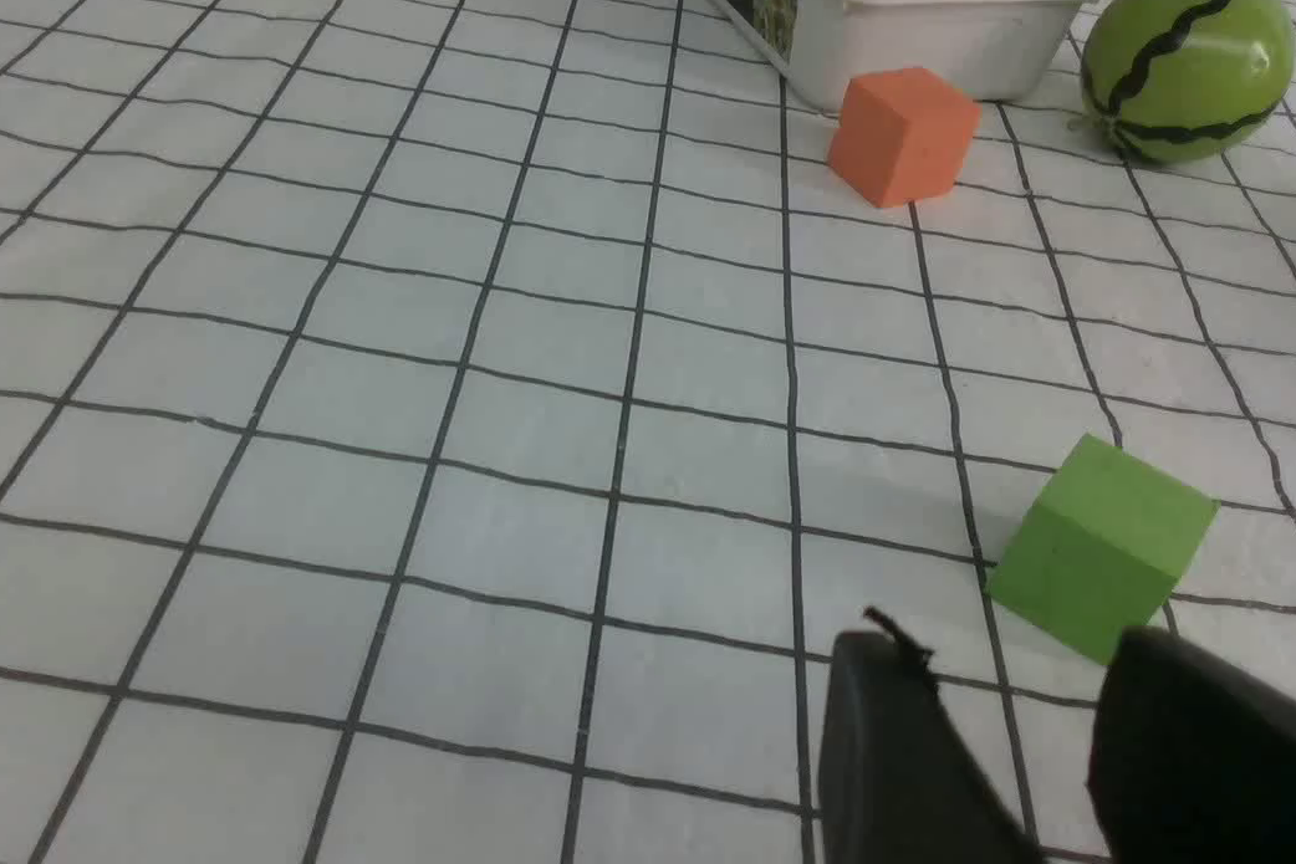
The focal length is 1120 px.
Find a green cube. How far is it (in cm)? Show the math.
Pixel: (1103, 548)
Edges: (1048, 634), (1151, 467)
Size in pixels = √((1151 - 1048)² + (634 - 467)²) = 196 px
Physical size ≈ 4.8 cm
Depth = focal length × physical size / size in pixels = 1120 × 4.8 / 196 = 27.4 cm
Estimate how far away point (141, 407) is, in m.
0.298
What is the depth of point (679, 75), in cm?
47.6
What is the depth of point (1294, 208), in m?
0.458
